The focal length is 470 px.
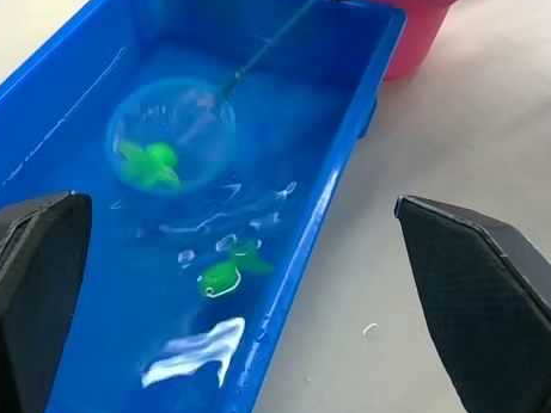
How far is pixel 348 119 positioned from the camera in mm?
219

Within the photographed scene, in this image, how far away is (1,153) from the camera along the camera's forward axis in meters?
0.23

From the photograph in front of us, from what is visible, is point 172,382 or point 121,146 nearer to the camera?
point 172,382

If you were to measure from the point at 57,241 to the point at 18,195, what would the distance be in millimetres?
206

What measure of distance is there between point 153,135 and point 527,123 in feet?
0.79

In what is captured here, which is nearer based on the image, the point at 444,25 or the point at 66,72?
the point at 66,72

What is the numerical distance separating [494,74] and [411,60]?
0.226ft

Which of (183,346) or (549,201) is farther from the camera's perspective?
(549,201)

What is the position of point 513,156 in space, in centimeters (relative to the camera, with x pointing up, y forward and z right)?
(3.1, 30.0, 14.6)

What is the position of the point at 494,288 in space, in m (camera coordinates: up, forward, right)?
(-0.012, 0.070, 0.031)

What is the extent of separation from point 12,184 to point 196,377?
144 mm

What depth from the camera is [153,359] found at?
0.21 metres

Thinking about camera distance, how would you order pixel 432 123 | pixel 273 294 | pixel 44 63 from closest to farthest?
pixel 273 294
pixel 44 63
pixel 432 123

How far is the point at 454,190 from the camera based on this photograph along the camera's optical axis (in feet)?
0.93

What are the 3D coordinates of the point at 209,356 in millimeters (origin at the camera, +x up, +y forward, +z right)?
(-67, 212, -30)

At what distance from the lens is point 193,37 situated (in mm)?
318

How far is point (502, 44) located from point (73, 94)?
30.9 centimetres

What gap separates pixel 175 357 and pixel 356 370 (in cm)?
8.1

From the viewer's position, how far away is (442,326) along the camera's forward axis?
8.4cm

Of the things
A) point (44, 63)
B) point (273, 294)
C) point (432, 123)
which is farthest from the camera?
point (432, 123)

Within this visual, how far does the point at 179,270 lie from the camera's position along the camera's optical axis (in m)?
0.23

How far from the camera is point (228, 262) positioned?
23.7 cm

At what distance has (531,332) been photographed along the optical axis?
0.06 m
